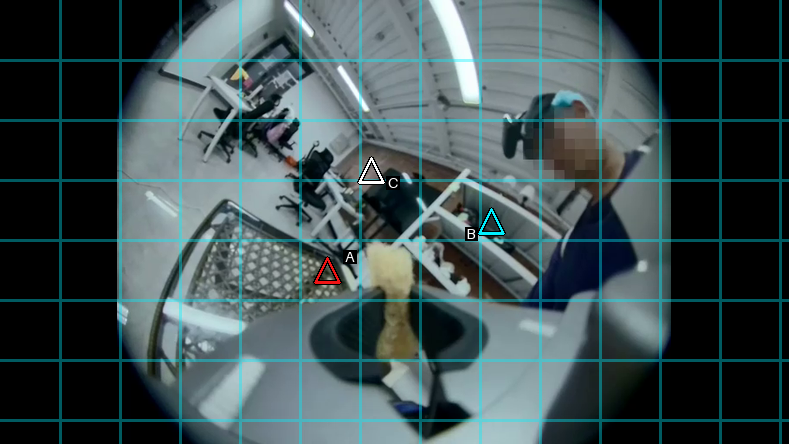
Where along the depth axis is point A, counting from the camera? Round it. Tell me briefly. Somewhere near 0.5 meters.
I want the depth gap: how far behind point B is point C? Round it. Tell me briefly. Point C sits 1.7 meters further back.
